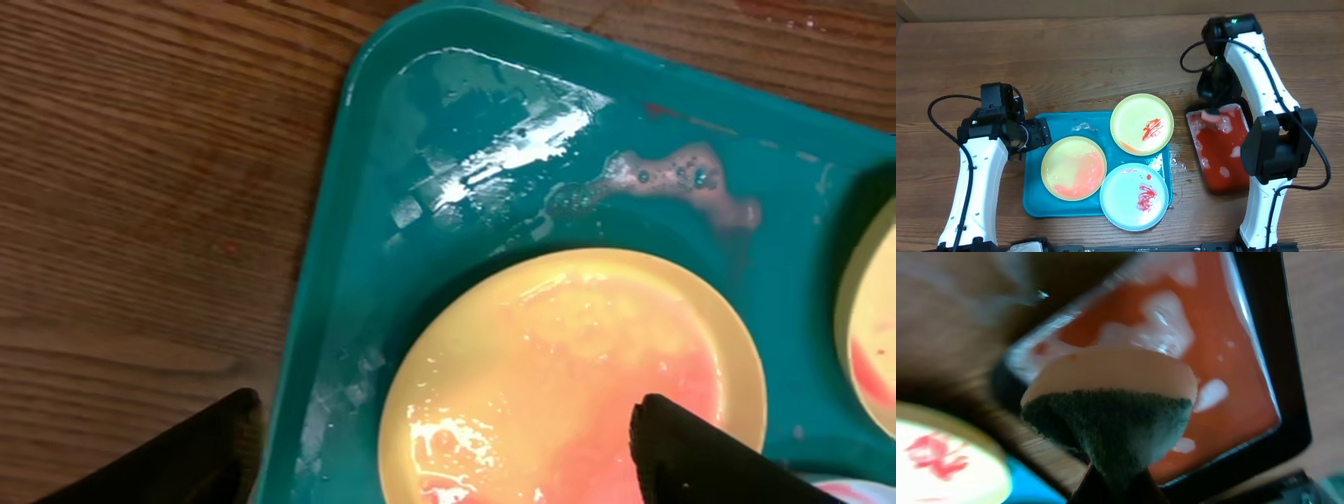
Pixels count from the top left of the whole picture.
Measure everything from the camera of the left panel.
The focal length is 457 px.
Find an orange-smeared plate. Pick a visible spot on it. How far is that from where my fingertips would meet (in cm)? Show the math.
Where the fingertips would meet: pixel (444, 414), depth ≈ 9.5 cm
Orange-smeared plate: pixel (574, 378), depth ≈ 22.0 cm
Ahead = object depth - fingertip depth = 22.0 - 9.5 = 12.5 cm
Right of the fingertips ≈ 6.1 cm
Down from the fingertips ≈ 2.7 cm
Total distance = √(ahead² + right² + down²) = √(12.5² + 6.1² + 2.7²) = 14.2 cm
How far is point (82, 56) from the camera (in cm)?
18.0
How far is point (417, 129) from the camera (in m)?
0.196
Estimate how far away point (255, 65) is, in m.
0.187
